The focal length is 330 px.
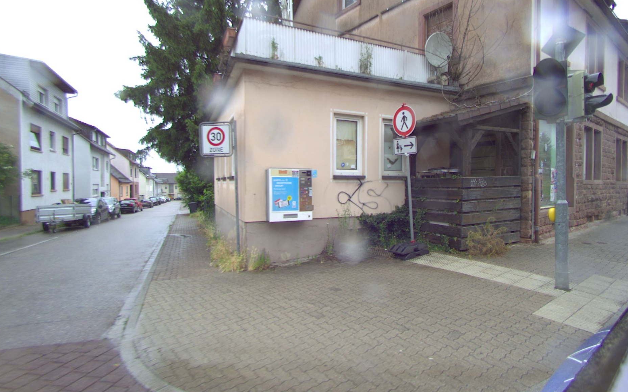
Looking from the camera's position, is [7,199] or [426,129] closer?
[426,129]

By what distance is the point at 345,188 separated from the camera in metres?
7.61

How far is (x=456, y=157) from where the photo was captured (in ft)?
29.3

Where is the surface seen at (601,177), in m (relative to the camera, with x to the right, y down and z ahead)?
(9.63, -0.61, 11.33)

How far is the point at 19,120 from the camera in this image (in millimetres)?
18833

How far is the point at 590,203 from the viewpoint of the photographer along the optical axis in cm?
1043

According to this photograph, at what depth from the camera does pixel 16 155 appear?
18187mm

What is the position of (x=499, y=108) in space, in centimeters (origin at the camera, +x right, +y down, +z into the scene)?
(389, -176, 704)

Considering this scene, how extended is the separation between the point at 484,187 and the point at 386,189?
2.12 meters

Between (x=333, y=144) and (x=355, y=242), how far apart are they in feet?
7.44

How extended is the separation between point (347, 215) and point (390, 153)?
192 cm

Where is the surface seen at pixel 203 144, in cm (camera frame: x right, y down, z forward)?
(-229, -103, 687)

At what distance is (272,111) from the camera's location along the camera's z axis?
6.81 meters

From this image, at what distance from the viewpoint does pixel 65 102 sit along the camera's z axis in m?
26.4

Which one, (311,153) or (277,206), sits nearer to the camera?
(277,206)

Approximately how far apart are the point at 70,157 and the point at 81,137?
649cm

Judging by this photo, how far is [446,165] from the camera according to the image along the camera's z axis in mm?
7750

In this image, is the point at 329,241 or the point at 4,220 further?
the point at 4,220

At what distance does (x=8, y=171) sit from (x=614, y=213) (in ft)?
93.1

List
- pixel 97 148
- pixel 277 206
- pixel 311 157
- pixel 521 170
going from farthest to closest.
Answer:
pixel 97 148 → pixel 521 170 → pixel 311 157 → pixel 277 206

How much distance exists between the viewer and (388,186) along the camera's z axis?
8144 millimetres

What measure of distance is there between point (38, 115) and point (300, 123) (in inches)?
898

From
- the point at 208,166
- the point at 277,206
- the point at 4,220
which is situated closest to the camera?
the point at 277,206
